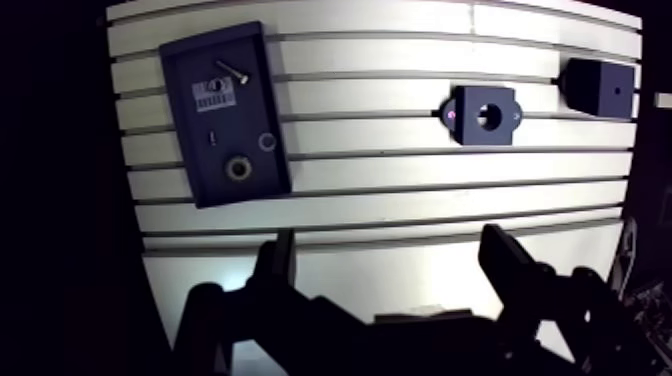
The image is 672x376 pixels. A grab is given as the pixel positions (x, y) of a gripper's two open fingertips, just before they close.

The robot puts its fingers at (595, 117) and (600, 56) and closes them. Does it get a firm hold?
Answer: Yes

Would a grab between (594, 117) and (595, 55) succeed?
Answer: Yes

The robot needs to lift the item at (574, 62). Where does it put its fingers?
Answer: [[596, 118], [600, 55]]

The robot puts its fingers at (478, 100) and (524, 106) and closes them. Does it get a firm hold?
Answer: No

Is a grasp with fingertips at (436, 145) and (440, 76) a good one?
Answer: No

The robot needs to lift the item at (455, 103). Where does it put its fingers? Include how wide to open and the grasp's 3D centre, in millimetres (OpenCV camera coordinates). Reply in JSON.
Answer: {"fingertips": [[455, 145], [474, 79]], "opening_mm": 90, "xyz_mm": [184, -101, 460]}

